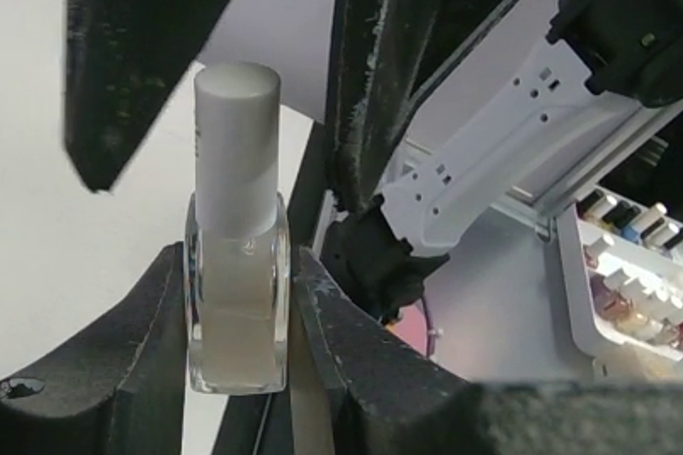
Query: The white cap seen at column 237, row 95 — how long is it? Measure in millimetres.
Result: Around 32 mm
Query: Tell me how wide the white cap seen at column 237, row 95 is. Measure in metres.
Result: Around 0.015 m
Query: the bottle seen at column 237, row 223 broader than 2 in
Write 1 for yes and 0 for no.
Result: 0
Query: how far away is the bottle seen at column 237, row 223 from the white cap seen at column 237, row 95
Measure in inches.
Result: Around 1.0 in
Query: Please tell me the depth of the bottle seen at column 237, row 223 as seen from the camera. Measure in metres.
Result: Around 0.125 m
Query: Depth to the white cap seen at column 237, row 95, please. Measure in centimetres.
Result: Around 11.4 cm
